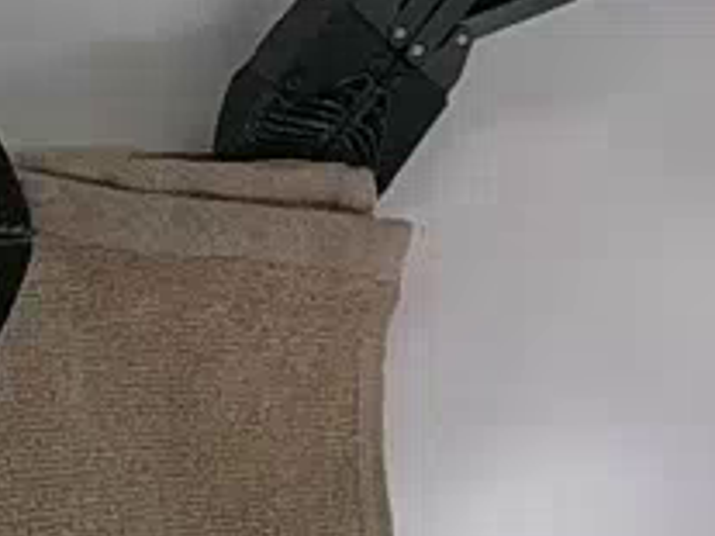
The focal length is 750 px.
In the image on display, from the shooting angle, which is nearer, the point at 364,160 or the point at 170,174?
the point at 170,174

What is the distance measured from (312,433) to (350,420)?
0.01m

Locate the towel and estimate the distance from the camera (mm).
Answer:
(195,392), 226 mm

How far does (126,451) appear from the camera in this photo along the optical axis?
0.22 m

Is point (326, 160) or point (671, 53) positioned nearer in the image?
point (326, 160)

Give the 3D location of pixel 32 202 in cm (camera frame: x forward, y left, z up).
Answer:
(19.2, 8.7, 1.7)

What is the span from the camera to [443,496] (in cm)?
31.0

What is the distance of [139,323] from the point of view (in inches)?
8.42

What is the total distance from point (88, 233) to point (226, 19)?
99 mm

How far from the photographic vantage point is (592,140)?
0.34 m

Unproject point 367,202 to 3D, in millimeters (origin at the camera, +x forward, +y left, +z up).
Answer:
(244, -3, 21)

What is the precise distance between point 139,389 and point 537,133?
0.20m

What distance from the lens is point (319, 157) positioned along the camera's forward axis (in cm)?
23.9

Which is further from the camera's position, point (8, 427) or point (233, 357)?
point (233, 357)

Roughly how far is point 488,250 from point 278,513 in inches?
5.42

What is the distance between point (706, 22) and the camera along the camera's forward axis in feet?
1.22

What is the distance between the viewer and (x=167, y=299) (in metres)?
0.22

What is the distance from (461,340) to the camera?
31.1 centimetres
